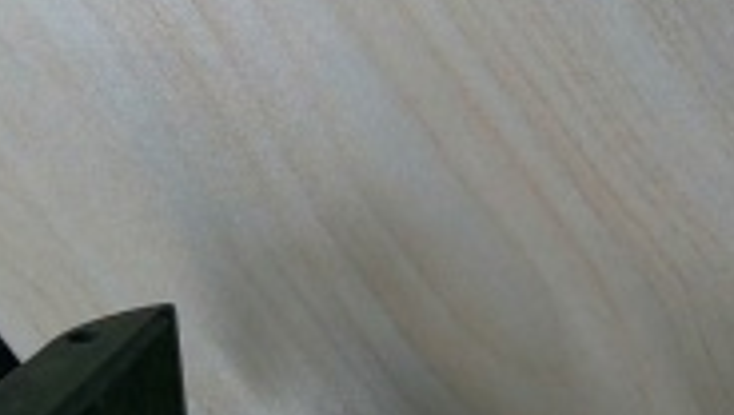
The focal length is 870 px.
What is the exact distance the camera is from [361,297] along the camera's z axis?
116 mm

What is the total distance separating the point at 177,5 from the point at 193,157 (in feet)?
0.063

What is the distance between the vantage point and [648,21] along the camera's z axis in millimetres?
105

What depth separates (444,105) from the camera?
11.1 cm

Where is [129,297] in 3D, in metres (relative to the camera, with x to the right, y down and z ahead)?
(-0.032, 0.012, 0.122)

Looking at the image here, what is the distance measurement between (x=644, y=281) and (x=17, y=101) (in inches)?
3.35

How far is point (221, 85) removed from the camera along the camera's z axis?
116mm

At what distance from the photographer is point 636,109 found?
0.107m

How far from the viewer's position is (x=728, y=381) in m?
0.107

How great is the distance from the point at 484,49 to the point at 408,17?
1.0cm

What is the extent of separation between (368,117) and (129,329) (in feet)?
0.139

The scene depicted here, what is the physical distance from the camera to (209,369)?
121 mm

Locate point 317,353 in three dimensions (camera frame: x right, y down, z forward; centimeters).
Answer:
(-0.6, 2.0, 11.7)

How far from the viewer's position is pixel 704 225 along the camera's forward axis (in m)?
0.106

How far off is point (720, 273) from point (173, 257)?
72mm

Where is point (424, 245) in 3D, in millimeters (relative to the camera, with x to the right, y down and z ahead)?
(8, 5, 113)

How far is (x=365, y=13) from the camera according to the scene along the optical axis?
11.2cm
